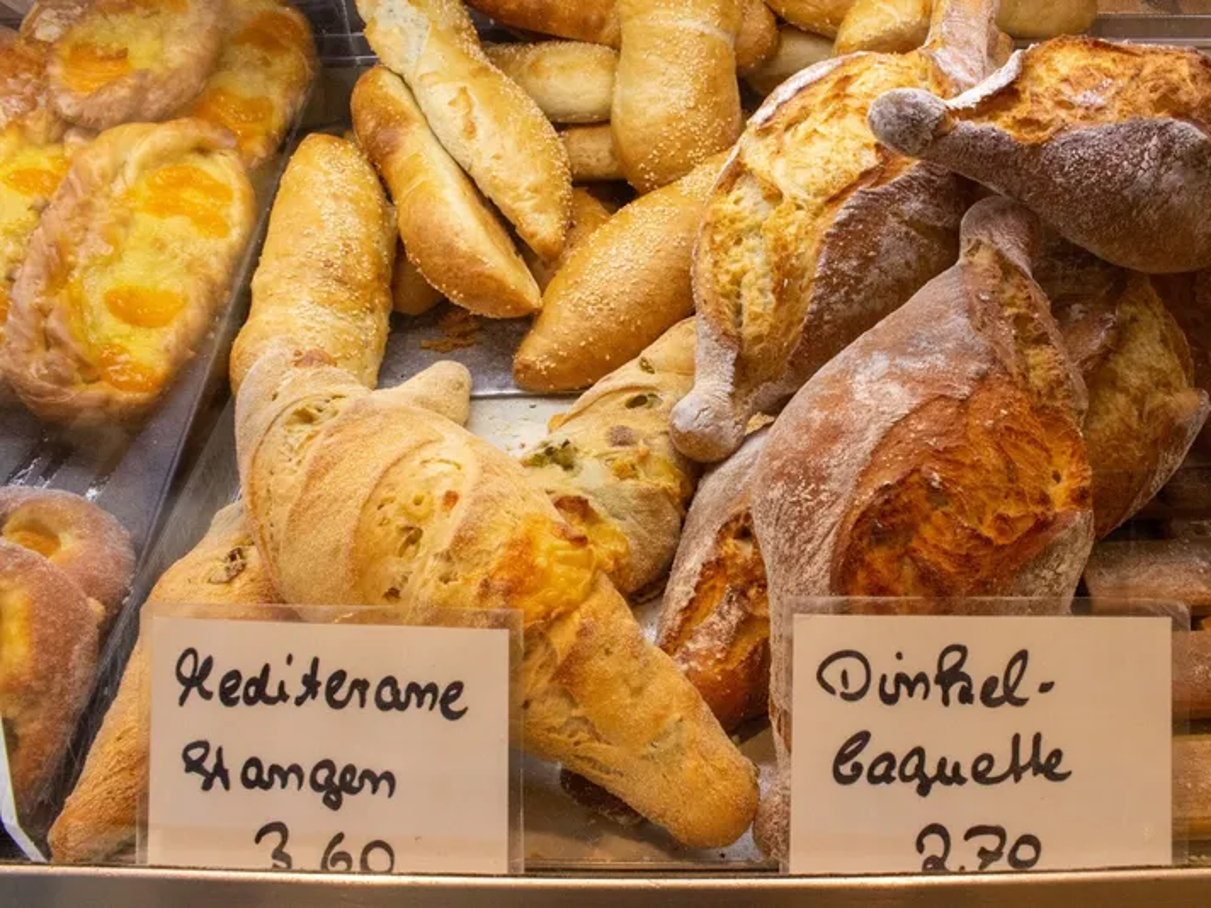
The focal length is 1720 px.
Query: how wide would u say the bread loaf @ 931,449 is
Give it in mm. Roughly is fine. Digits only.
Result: 113
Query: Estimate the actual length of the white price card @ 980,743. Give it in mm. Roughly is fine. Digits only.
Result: 120
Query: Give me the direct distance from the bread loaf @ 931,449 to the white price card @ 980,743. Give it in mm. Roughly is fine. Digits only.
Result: 103
